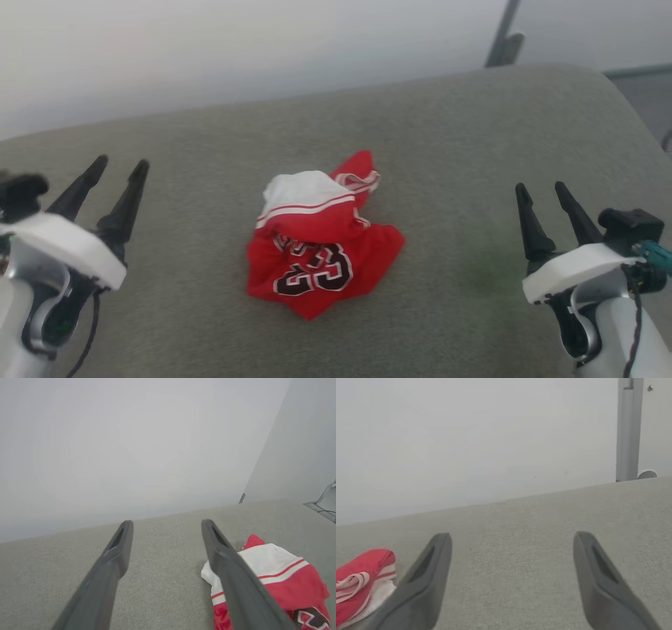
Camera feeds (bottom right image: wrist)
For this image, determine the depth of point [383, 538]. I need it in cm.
About 41.8 centimeters
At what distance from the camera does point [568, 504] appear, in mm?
About 420 millimeters
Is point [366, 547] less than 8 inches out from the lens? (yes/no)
No
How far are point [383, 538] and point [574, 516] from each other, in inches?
About 10.2 inches
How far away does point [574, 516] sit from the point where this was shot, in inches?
About 15.4 inches
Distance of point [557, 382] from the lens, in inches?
About 21.3 inches
